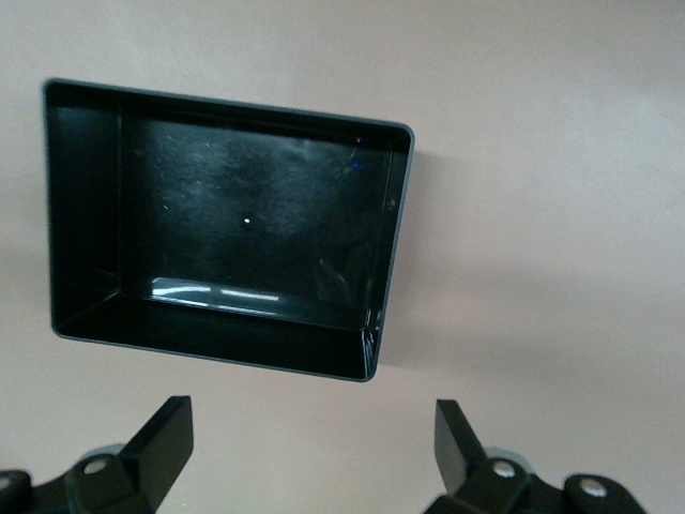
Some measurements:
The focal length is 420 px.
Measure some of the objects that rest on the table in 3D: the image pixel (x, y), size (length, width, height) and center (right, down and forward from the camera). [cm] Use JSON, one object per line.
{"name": "black plastic bin", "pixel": [259, 236], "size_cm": [32.9, 24.4, 8.9], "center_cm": [-11.1, -2.7, 42.9]}

